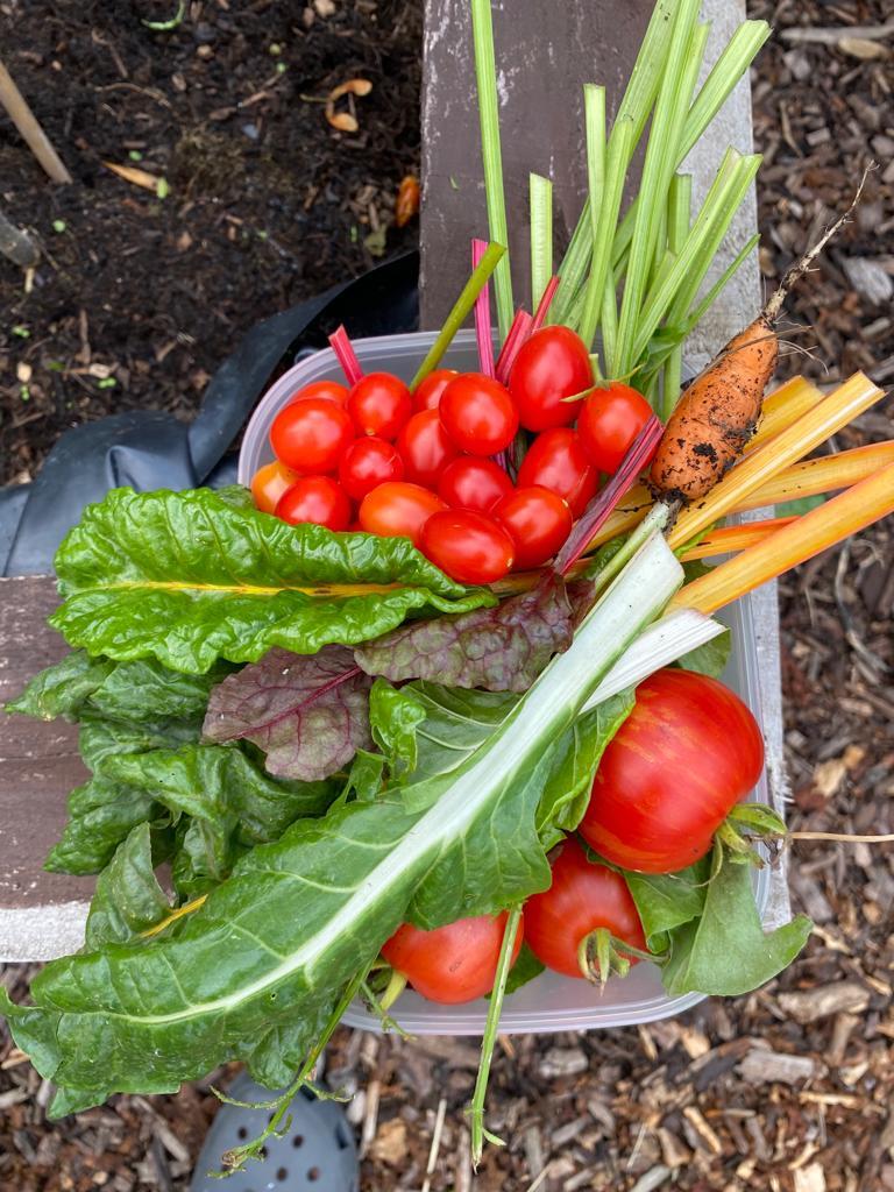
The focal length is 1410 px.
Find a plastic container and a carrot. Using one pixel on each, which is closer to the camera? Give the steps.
Plastic container: pixel (544, 990), depth ≈ 57.6 cm
Carrot: pixel (726, 398), depth ≈ 48.0 cm
Compare the depths: 48.0 < 57.6
Answer: carrot
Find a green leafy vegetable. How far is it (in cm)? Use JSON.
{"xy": [233, 582], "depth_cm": 47.2}
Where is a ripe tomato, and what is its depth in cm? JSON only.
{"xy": [673, 773], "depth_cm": 47.5}
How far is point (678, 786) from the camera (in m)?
0.47
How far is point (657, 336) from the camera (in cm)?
50.8
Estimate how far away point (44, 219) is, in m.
0.70
